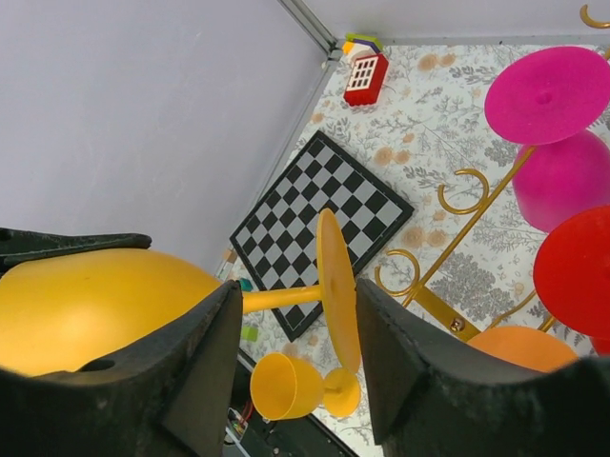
Judge whether the spot at (539, 196) lies more than 0.2 meters away from the camera.
Answer:
yes
I'd like the distance from the camera to the spot at (541, 275). (Unit: m) Answer in a sentence.
Answer:
Relative to the camera, the spot at (541, 275) sits at a depth of 0.24 meters.
Which one is farther, camera-wise: the spot at (110, 194) or the spot at (394, 270)? Answer in a sentence.
Answer:
Comparing the spot at (394, 270) and the spot at (110, 194), the more distant object is the spot at (110, 194).
Which is closer: the spot at (497, 263), the spot at (108, 102)? Answer in a sentence.
Answer:
From the camera's viewpoint, the closer of the spot at (497, 263) and the spot at (108, 102) is the spot at (497, 263).
Calculate the distance from the spot at (108, 102) to the spot at (539, 196). (Unit: m) Answer in a sentence.
Answer:
The 3D distance between the spot at (108, 102) and the spot at (539, 196) comes to 0.72 meters.
Can you tell if the spot at (354, 207) is more than 1 meter away from the camera?
Answer:
no
